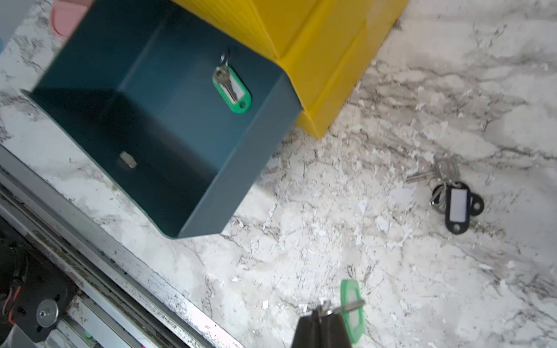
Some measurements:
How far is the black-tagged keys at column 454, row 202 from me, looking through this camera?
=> Looks like 25.2 centimeters.
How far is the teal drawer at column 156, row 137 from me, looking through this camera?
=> Looks like 26.9 centimeters.
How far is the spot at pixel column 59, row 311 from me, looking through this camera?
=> Looks like 35.5 centimeters.
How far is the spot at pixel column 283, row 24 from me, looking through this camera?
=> Looks like 14.7 centimeters.
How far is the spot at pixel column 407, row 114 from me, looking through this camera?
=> Looks like 28.7 centimeters.
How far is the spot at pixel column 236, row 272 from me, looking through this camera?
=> Looks like 31.2 centimeters.
